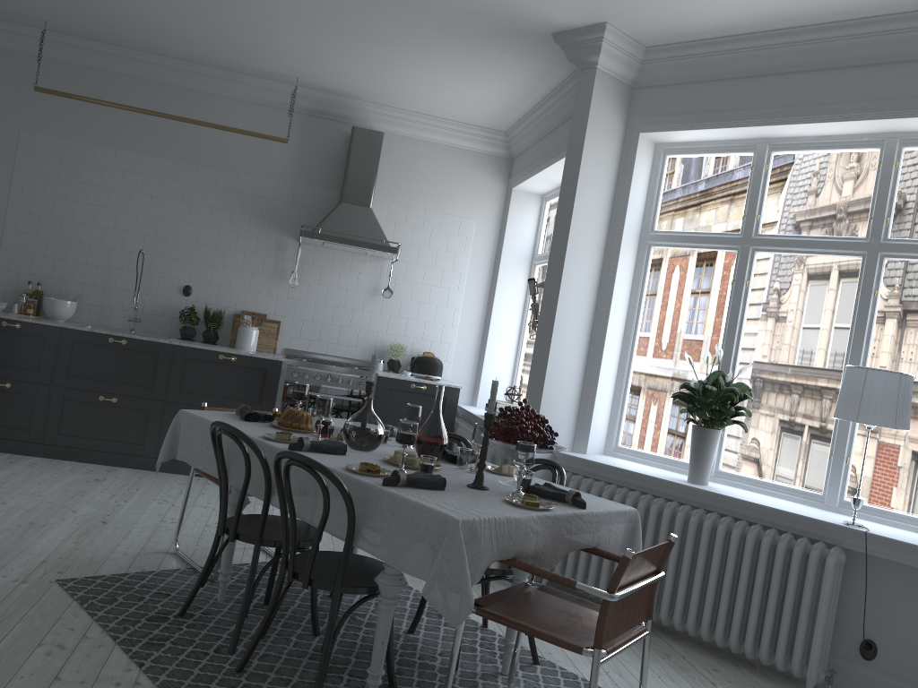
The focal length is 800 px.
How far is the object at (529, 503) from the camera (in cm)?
296.2
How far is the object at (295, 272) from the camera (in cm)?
691.2
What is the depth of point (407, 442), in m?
3.12
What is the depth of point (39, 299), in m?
6.53
